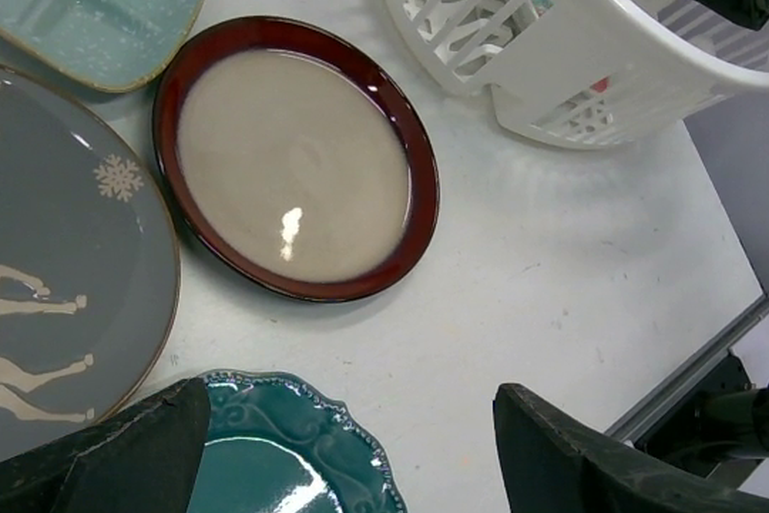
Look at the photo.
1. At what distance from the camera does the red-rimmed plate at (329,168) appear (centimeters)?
approximately 39.8 cm
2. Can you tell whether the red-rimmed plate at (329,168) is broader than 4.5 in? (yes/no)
yes
